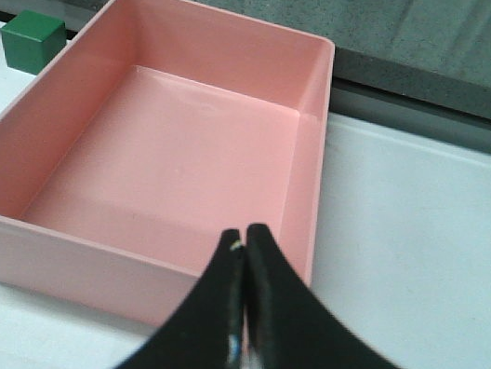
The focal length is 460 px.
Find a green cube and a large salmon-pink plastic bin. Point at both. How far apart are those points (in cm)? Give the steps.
Green cube: at (33, 37), depth ≈ 49.1 cm
Large salmon-pink plastic bin: at (171, 129), depth ≈ 49.3 cm
Difference across the image ≈ 17.6 cm
Depth difference = 49.3 - 49.1 = 0.2 cm
Straight-line distance = √(difference across the image² + depth difference²) = √(17.6² + 0.2²) = 17.6 cm
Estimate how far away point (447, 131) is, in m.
0.566
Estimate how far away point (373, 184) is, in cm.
49.8
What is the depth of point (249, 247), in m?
0.100
